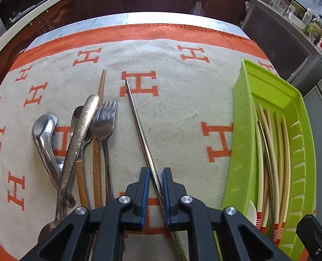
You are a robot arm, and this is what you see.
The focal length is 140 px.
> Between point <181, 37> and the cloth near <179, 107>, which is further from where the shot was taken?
Point <181, 37>.
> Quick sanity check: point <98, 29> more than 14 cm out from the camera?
Yes.
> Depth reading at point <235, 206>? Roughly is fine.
Around 9 cm.
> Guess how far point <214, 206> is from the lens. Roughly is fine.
Around 12 cm.
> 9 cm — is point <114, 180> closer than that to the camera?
No.
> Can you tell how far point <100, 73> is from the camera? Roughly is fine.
Around 18 cm.
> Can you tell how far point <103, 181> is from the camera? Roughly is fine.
Around 12 cm.
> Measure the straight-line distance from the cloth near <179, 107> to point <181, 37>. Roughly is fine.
Around 16 cm.
